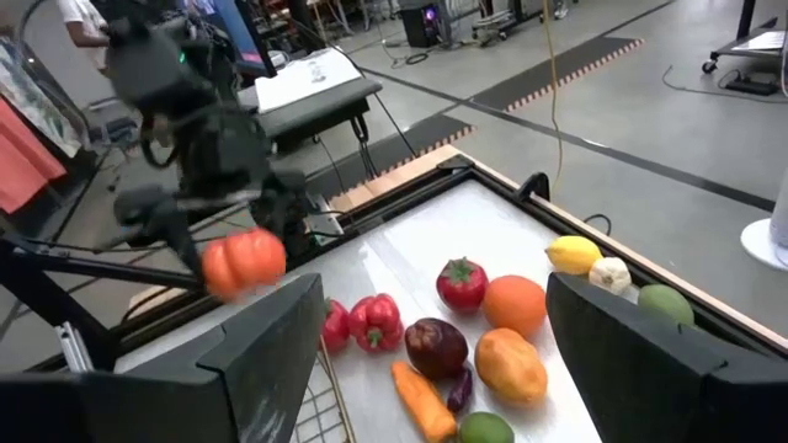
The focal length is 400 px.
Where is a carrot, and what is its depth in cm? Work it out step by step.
Location: (434, 417)
Opposite edges: (408, 408), (436, 390)
Apparent size = √((436 − 408)² + (408 − 390)²) = 33 px
Physical size ≈ 3.7 cm
Depth = focal length × physical size / apparent size = 400 × 3.7 / 33 = 44.8 cm
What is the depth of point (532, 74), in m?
3.871
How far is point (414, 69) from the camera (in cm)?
510.7
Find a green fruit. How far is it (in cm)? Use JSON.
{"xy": [660, 299], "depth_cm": 44.5}
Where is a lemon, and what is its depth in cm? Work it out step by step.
Location: (573, 251)
Opposite edges: (557, 239), (589, 269)
Apparent size = √((589 − 557)² + (269 − 239)²) = 44 px
Physical size ≈ 5.7 cm
Depth = focal length × physical size / apparent size = 400 × 5.7 / 44 = 51.8 cm
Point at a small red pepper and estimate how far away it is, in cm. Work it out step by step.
Location: (376, 325)
Opposite edges: (370, 297), (381, 351)
Apparent size = √((381 − 370)² + (351 − 297)²) = 55 px
Physical size ≈ 7.4 cm
Depth = focal length × physical size / apparent size = 400 × 7.4 / 55 = 53.8 cm
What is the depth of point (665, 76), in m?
3.038
